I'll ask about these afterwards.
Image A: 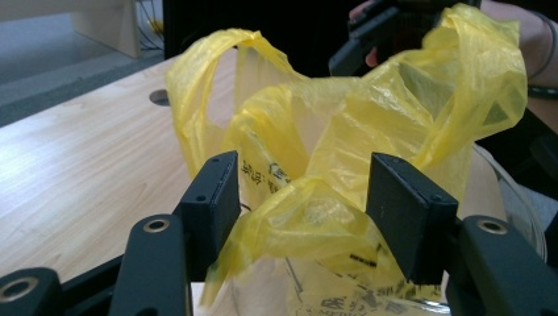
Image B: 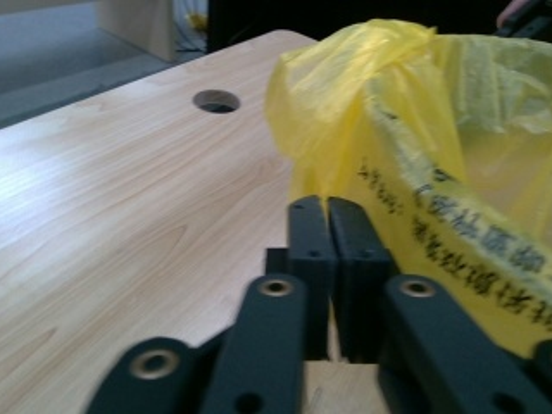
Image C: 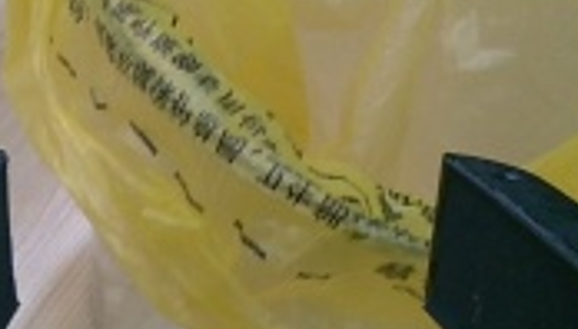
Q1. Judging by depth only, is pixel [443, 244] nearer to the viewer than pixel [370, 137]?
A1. Yes.

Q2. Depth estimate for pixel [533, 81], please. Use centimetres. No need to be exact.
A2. 24 cm.

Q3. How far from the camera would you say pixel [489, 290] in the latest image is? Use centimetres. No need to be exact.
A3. 9 cm.

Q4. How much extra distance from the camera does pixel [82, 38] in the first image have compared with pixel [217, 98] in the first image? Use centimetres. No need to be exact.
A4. 143 cm.

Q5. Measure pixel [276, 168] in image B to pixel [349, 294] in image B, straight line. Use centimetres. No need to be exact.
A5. 25 cm.

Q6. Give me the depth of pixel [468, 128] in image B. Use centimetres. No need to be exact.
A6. 17 cm.

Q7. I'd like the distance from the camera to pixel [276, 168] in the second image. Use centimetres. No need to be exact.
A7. 33 cm.

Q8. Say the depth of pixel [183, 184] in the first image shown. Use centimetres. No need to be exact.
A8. 32 cm.

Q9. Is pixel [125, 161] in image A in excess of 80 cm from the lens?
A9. No.

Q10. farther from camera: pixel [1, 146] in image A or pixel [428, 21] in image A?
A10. Pixel [1, 146] in image A.

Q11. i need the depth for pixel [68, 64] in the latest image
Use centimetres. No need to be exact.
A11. 15 cm.

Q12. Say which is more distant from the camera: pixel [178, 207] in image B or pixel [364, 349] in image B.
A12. Pixel [178, 207] in image B.

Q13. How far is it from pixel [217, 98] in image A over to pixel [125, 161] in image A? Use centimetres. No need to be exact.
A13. 19 cm.

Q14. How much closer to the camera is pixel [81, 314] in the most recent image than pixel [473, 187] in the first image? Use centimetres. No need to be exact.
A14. 17 cm.

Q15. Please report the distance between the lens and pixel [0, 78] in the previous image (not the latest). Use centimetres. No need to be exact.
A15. 157 cm.

